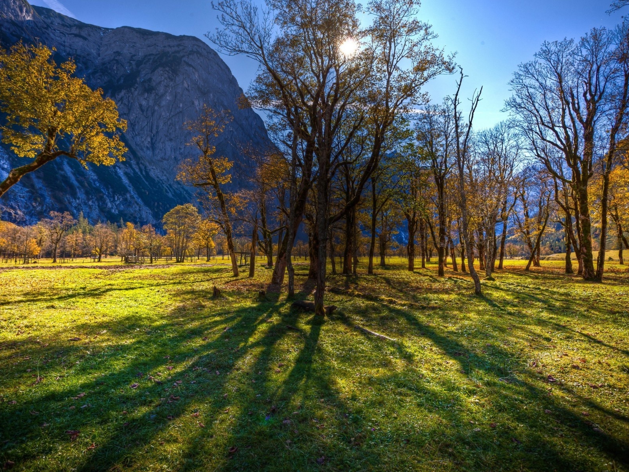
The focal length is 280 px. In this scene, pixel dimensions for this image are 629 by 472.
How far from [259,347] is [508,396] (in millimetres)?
6832

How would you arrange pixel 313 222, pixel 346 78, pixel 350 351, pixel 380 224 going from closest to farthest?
pixel 350 351 < pixel 346 78 < pixel 313 222 < pixel 380 224

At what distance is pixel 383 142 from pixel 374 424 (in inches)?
975

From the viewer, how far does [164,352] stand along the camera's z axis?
819cm

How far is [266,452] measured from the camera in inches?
176

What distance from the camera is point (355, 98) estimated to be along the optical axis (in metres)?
16.9

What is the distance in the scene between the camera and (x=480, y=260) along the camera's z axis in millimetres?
43561

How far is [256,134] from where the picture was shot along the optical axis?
21388 millimetres

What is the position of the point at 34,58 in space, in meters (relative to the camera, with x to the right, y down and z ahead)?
(-18.53, -11.75, 17.74)

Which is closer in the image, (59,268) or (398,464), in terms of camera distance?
(398,464)

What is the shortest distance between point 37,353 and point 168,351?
311 centimetres

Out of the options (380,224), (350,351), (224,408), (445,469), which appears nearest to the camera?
(445,469)

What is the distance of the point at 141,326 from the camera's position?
10.3 m

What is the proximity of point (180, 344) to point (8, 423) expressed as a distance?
447cm

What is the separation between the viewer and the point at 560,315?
13225 millimetres

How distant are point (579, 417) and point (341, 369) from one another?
16.2ft

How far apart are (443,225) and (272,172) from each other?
17894 mm

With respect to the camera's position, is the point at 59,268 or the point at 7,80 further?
the point at 59,268

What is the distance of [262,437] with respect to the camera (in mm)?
4831

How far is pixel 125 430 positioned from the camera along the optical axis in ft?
15.5

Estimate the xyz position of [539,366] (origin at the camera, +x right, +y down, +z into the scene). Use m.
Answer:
(6.34, 3.68, 7.99)

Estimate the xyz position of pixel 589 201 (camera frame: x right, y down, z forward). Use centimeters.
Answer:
(2943, -367, 3044)
